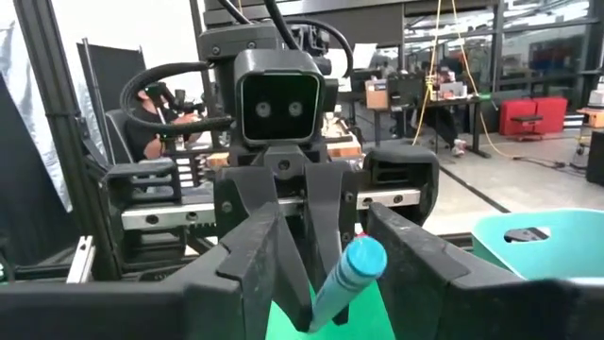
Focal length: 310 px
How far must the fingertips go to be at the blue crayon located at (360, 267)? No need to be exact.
4 cm
